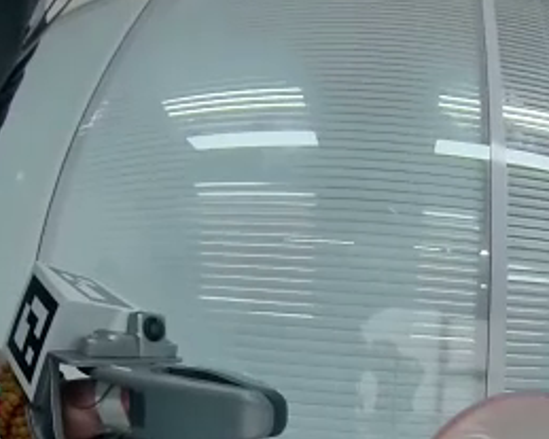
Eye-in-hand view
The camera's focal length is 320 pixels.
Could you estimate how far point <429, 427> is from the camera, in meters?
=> approximately 0.413 meters
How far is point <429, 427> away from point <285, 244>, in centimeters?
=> approximately 42.6 centimeters
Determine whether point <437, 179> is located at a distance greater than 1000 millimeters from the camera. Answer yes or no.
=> no
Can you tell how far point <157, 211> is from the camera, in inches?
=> approximately 30.3 inches
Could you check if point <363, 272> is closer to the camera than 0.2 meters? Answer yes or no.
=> no
